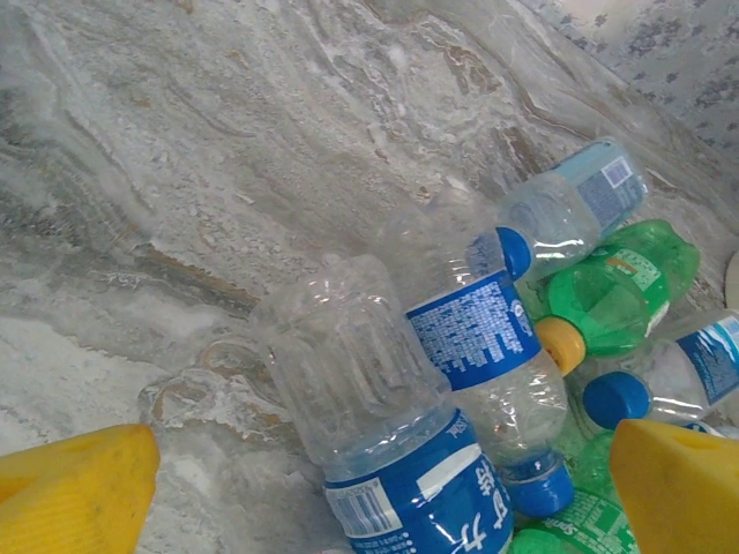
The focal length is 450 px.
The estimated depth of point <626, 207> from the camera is 11.3 in.
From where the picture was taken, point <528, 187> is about 10.6 in away.
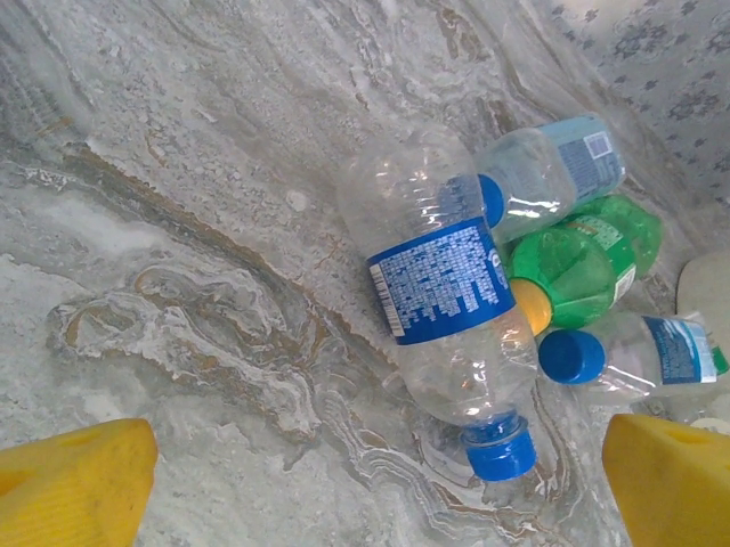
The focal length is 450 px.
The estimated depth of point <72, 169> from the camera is 6.3 in.
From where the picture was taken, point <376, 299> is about 8.7 in away.
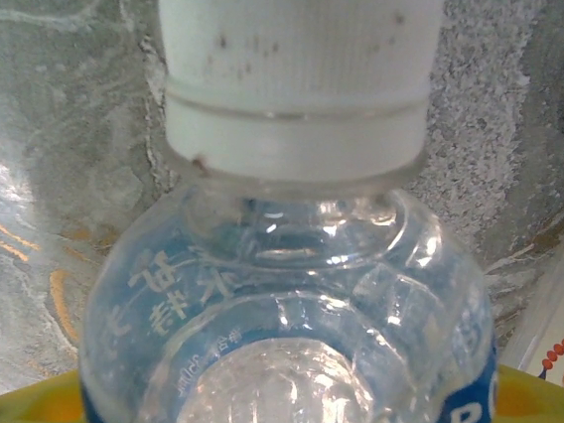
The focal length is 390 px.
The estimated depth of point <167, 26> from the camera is 2.6 in.
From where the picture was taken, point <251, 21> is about 2.4 in away.
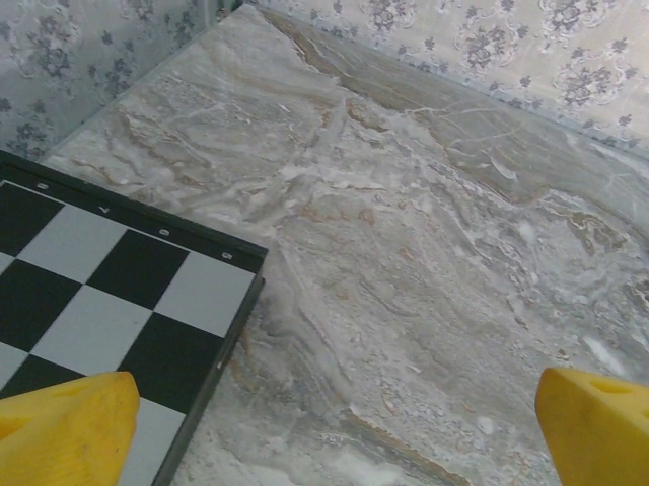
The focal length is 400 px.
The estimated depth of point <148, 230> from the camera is 9.1 in.
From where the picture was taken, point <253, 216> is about 11.8 in away.
